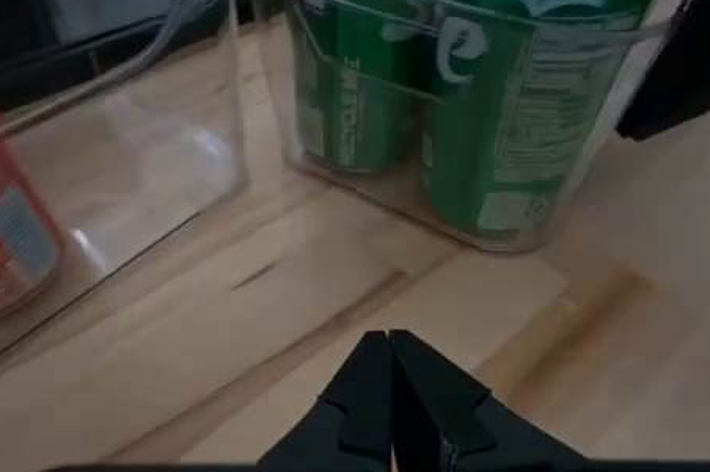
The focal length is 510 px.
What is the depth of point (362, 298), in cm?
21.3
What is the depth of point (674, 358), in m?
0.194
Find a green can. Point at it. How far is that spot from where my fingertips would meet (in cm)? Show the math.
Where the fingertips would meet: at (382, 356), depth ~ 11.0 cm
Green can: at (525, 74), depth ~ 16.7 cm
Forward = object depth - fingertip depth = 16.7 - 11.0 = 5.7 cm
Right of the fingertips ~ 5.3 cm
Down from the fingertips ~ -8.3 cm
Distance = sqrt(forward**2 + right**2 + down**2) = sqrt(5.7**2 + 5.3**2 + (-8.3)**2) = 11.4 cm
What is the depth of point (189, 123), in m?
0.292
